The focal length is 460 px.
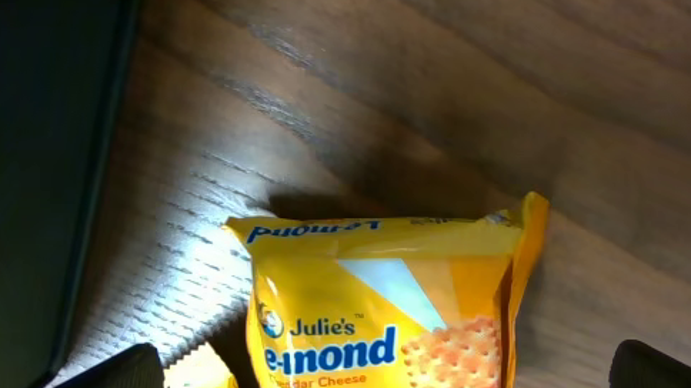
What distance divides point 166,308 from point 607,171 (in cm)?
12.8

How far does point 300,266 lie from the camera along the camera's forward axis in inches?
4.08

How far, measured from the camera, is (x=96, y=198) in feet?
0.423

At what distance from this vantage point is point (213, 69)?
0.394ft

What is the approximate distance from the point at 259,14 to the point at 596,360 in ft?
0.428

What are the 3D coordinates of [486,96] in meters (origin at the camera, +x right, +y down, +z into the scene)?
(0.035, -0.024, 0.113)

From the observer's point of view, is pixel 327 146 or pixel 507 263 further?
pixel 327 146

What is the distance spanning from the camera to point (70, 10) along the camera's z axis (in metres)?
0.097

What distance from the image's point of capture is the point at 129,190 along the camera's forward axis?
0.131 m

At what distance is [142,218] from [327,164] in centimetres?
5.5

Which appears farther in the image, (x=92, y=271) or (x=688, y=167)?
(x=92, y=271)

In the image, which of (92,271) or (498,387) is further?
(92,271)

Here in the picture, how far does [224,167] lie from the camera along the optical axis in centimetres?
12.6

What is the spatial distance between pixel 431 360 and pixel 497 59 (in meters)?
0.073

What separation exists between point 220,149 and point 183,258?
3.4cm

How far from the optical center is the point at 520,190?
11.7 centimetres

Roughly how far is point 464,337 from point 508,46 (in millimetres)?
69

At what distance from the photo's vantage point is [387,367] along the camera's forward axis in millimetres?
104

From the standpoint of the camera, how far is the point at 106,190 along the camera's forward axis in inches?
5.19

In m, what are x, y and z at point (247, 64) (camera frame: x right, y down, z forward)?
(-0.024, -0.032, 0.119)

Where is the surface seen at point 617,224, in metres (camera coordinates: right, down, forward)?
(0.071, 0.008, 0.116)
